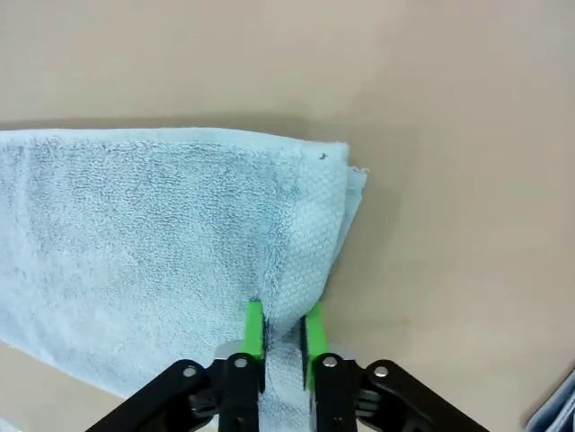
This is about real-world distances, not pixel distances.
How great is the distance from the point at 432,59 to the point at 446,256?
0.282ft

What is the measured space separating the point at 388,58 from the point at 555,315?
0.172m

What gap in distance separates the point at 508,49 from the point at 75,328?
0.929 feet

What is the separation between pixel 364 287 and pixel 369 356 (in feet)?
0.143

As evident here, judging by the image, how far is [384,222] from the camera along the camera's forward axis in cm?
13.5

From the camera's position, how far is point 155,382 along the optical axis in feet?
0.306

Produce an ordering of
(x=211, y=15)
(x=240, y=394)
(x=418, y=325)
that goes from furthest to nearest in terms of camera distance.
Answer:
1. (x=418, y=325)
2. (x=211, y=15)
3. (x=240, y=394)

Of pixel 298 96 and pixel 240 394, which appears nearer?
pixel 240 394

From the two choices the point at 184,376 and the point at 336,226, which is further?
the point at 336,226

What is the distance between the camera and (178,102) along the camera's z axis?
12.6 cm

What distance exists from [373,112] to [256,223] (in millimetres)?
67

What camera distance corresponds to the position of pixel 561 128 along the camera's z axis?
0.110 meters

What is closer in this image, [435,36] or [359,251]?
[435,36]

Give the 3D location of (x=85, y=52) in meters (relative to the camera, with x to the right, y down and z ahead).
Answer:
(-0.099, -0.083, 0.121)

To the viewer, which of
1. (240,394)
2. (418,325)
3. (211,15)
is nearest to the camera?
(240,394)

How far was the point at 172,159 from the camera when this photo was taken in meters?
0.134

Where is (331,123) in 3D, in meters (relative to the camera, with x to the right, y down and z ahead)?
(0.017, -0.039, 0.124)

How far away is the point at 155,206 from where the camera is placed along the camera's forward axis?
0.142m

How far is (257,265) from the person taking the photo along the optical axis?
144 mm

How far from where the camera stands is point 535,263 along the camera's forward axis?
5.23 inches

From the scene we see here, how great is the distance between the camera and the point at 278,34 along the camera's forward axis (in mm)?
114

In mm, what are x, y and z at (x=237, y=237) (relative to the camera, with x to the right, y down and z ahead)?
(-22, 6, 141)

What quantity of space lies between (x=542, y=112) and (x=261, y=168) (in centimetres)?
13.1
